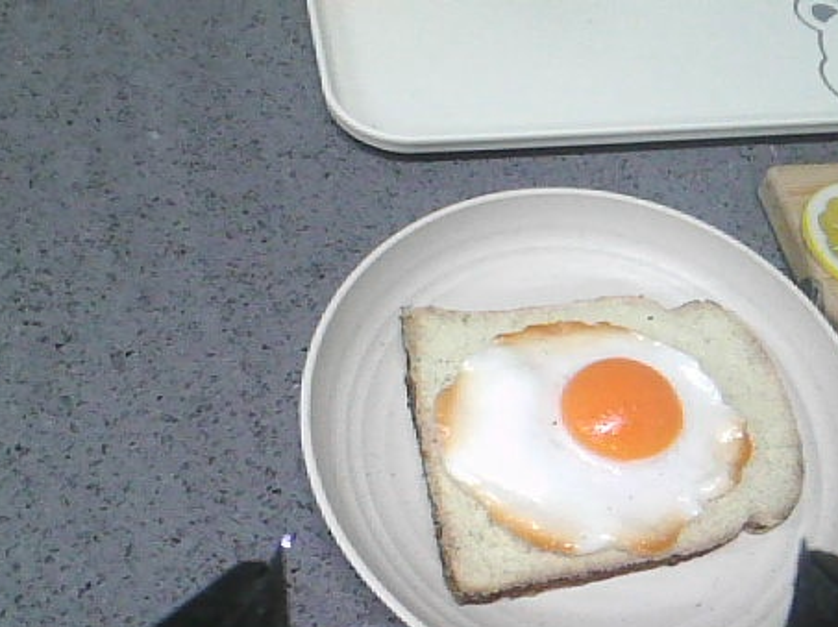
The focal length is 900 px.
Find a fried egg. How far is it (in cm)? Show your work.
Pixel: (592, 435)
Endpoints: (494, 340), (681, 527)
Span in the image = sqrt((681 - 494)^2 + (527 - 340)^2) = 264 px
True span ≈ 8.9 cm
Distance from the camera = focal length * true span / span in the image = 900 * 8.9 / 264 = 30.3 cm
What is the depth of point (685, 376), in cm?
31.9
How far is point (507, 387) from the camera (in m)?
0.302
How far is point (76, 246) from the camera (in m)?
0.334
